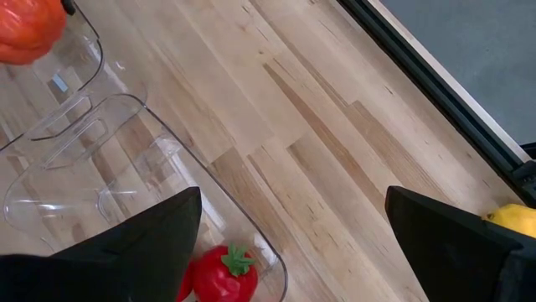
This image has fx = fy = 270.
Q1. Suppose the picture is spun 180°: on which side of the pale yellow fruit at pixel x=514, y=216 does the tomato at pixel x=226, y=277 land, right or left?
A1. Right

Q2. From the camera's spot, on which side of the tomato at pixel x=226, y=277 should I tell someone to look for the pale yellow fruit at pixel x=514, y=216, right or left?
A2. Right

